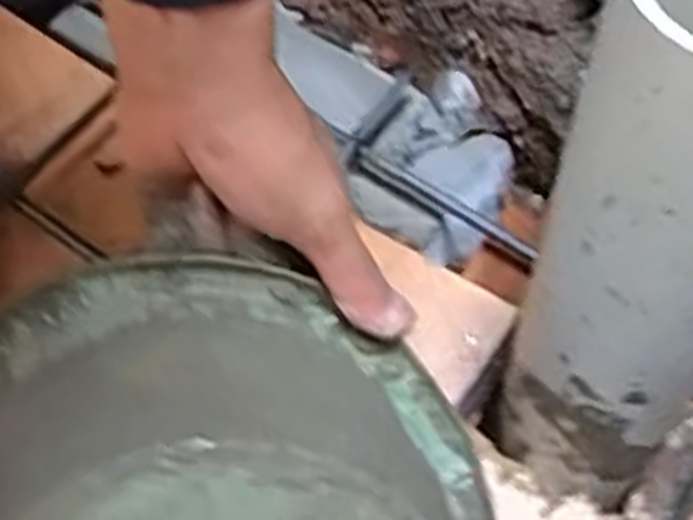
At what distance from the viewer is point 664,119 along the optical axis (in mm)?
337

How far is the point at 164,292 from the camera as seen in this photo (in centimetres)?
44.4

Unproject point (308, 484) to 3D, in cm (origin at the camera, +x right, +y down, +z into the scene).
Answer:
(-1.0, 5.8, 29.6)

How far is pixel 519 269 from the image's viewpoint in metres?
0.65

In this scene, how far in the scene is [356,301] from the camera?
1.448ft

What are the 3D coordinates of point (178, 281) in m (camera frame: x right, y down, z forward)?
(-0.068, 0.007, 0.445)

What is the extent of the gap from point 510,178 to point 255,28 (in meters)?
0.36

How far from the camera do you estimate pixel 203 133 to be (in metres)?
0.40

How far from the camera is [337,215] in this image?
429mm

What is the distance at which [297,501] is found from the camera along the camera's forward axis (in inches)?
11.64

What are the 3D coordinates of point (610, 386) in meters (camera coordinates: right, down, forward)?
(0.114, 0.053, 0.484)

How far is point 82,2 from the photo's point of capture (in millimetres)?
712

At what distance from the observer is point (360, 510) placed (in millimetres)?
298
